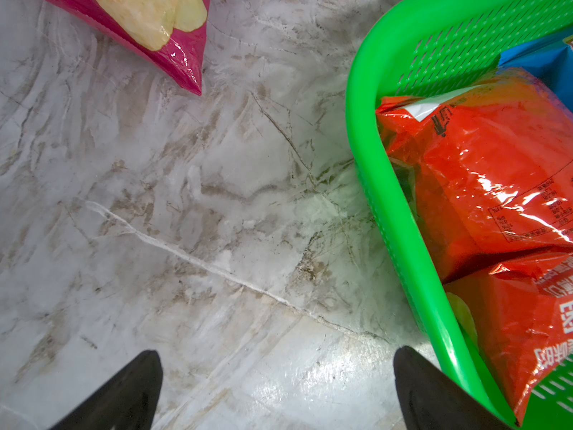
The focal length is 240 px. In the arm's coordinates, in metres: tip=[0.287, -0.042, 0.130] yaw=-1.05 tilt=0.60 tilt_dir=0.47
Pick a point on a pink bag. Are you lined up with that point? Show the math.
Pink bag: pixel (179, 57)
Going straight down, the gripper lands at: (271, 303)
Error right in the image ~ -0.073 m
Error up in the image ~ 0.182 m
Image right, in the arm's axes = (cos(yaw), sin(yaw)) = (cos(-1.05), sin(-1.05)) = (0.498, -0.867)
Image up, in the arm's axes = (-sin(yaw), cos(yaw)) = (0.867, 0.498)
Move = error right * image right + error up * image up = -0.073 * (0.498, -0.867) + 0.182 * (0.867, 0.498) = (0.121, 0.154) m
Target = tip + move = (0.287, -0.042) + (0.121, 0.154) = (0.408, 0.112) m
Distance to move = sqrt(0.121**2 + 0.154**2) = 0.196 m
Lined up (within 0.02 m)? 0.196 >= 0.02, so no
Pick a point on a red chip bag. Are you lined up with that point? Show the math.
Red chip bag: pixel (518, 193)
Going straight down, the gripper lands at: (271, 303)
Error right in the image ~ 0.133 m
Error up in the image ~ 0.070 m
Image right, in the arm's axes = (cos(yaw), sin(yaw)) = (cos(-1.05), sin(-1.05)) = (0.498, -0.867)
Image up, in the arm's axes = (-sin(yaw), cos(yaw)) = (0.867, 0.498)
Move = error right * image right + error up * image up = 0.133 * (0.498, -0.867) + 0.070 * (0.867, 0.498) = (0.127, -0.080) m
Target = tip + move = (0.287, -0.042) + (0.127, -0.080) = (0.414, -0.122) m
Distance to move = sqrt(0.127**2 + (-0.080)**2) = 0.150 m
Lined up (within 0.02 m)? 0.150 >= 0.02, so no
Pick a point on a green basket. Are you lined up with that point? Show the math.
Green basket: pixel (434, 43)
Going straight down, the gripper lands at: (271, 303)
Error right in the image ~ 0.103 m
Error up in the image ~ 0.166 m
Image right, in the arm's axes = (cos(yaw), sin(yaw)) = (cos(-1.05), sin(-1.05)) = (0.498, -0.867)
Image up, in the arm's axes = (-sin(yaw), cos(yaw)) = (0.867, 0.498)
Move = error right * image right + error up * image up = 0.103 * (0.498, -0.867) + 0.166 * (0.867, 0.498) = (0.195, -0.007) m
Target = tip + move = (0.287, -0.042) + (0.195, -0.007) = (0.482, -0.049) m
Distance to move = sqrt(0.195**2 + (-0.007)**2) = 0.195 m
Lined up (within 0.02 m)? 0.195 >= 0.02, so no
